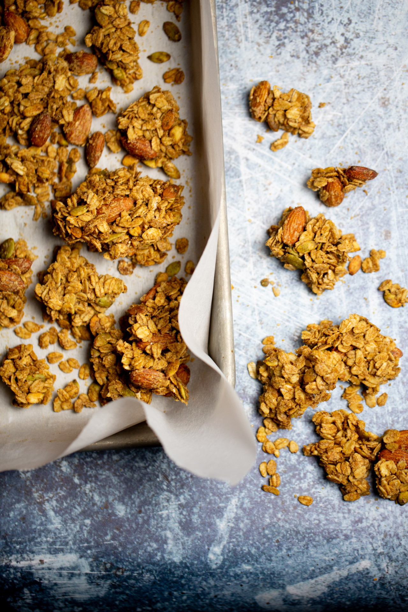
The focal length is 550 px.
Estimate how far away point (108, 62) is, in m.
0.304
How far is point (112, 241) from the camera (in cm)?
28.4
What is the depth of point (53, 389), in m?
0.303
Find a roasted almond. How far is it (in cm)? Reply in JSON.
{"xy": [79, 126], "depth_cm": 30.3}
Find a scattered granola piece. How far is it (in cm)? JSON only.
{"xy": [122, 215], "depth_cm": 28.1}
